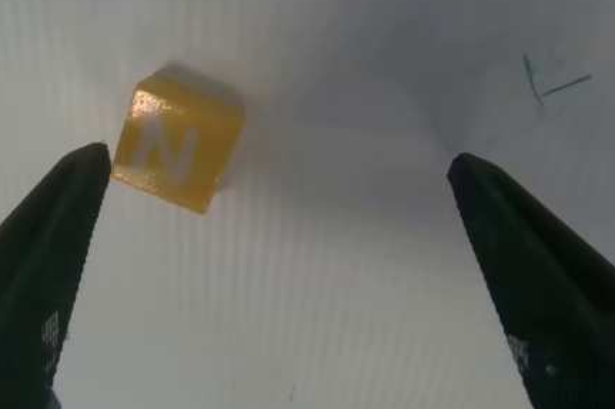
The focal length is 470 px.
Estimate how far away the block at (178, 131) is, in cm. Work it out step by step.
Physical size: about 3.1 cm
Edge pixels: (153, 193), (196, 90)
Size in pixels = sqrt((196 - 153)^2 + (193 - 90)^2) = 112 px
Distance = focal length * physical size / size in pixels = 470 * 3.1 / 112 = 13.0 cm
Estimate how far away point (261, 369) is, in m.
0.17
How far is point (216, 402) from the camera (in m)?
0.18
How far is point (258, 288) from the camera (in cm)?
15.9
